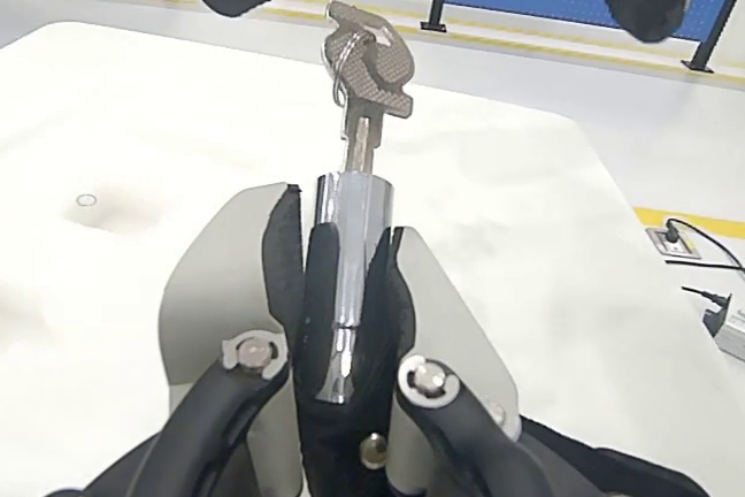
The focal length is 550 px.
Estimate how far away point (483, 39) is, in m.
3.041
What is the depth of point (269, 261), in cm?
10.6
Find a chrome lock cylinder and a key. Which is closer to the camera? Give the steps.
Chrome lock cylinder: pixel (343, 281), depth: about 11.5 cm
Key: pixel (368, 75), depth: about 13.8 cm
Compare the depths: 11.5 < 13.8
Closer to the camera: chrome lock cylinder
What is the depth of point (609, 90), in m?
2.604
